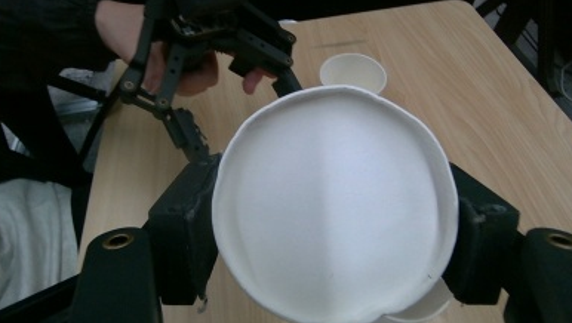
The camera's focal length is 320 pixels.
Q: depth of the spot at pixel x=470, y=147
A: ~38.1cm.
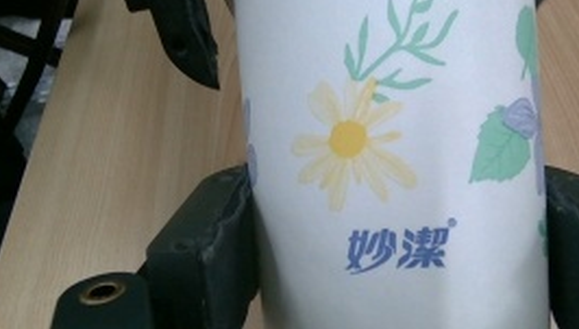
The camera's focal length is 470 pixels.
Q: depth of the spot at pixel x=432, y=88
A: ~6.4cm.
